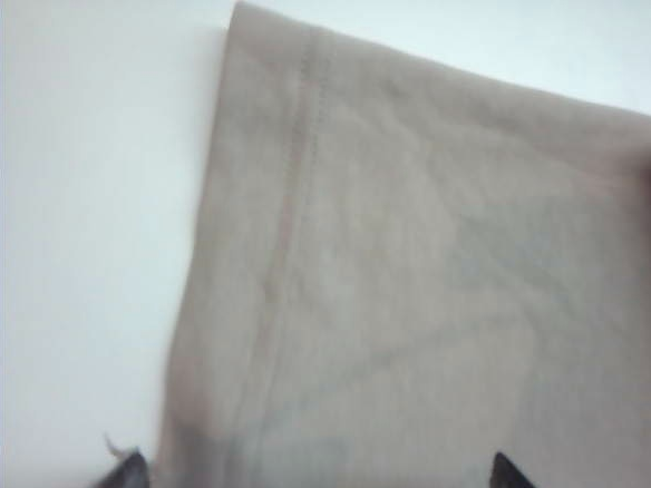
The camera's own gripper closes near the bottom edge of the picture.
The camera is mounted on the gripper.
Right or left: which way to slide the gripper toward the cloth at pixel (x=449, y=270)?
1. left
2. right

2

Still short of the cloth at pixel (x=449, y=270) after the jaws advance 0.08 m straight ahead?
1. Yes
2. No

2

